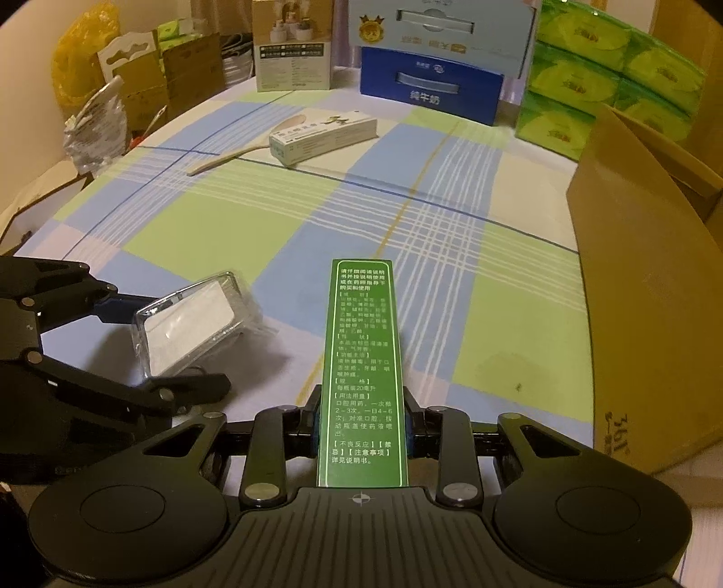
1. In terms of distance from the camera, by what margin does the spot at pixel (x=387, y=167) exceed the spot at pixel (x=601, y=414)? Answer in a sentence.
The difference in camera distance, the spot at pixel (x=387, y=167) minus the spot at pixel (x=601, y=414), is 17.2 centimeters.
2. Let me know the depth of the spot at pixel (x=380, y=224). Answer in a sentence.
The spot at pixel (x=380, y=224) appears at a camera distance of 28.2 centimeters.
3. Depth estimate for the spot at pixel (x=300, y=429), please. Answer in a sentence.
Measured from the camera, the spot at pixel (x=300, y=429) is 10.1 centimeters away.
